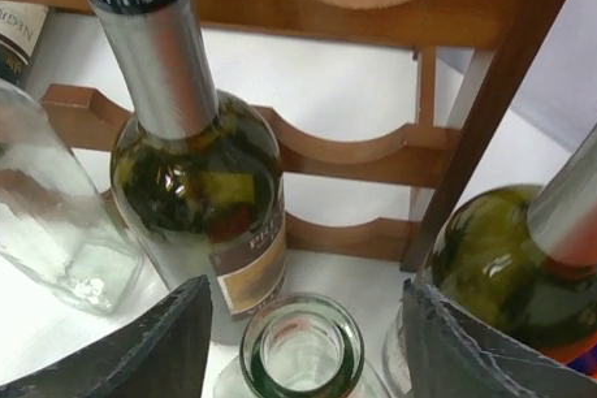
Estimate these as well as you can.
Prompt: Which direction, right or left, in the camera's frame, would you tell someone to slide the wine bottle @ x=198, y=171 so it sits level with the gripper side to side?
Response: right

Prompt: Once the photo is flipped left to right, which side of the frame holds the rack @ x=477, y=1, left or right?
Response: left

